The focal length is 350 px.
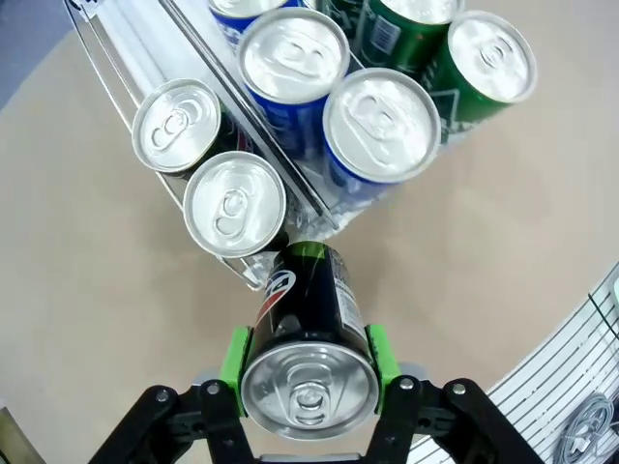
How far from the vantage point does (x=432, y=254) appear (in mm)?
289

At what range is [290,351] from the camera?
0.356 feet

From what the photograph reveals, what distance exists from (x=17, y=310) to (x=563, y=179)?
623mm

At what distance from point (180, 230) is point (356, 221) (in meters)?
0.154

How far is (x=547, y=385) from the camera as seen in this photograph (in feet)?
1.392

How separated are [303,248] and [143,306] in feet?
0.654

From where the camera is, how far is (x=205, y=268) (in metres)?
0.296

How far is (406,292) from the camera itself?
29.1 centimetres

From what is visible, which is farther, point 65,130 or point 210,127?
point 65,130

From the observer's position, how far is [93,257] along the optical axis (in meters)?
0.298

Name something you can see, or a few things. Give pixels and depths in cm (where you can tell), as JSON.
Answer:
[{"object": "white wire grid", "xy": [571, 367]}, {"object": "dark beverage can", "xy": [311, 304], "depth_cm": 13.1}]

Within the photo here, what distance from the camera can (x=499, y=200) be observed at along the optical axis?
286mm

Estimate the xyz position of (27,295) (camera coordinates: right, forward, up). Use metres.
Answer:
(-0.327, 0.302, -0.071)

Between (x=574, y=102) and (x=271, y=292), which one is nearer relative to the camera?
(x=271, y=292)

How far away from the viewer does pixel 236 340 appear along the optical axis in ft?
0.433

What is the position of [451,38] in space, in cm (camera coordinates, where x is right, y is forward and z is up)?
(6.9, 14.2, 9.6)

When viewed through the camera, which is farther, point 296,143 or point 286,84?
point 296,143

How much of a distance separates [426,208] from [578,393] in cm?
48.7
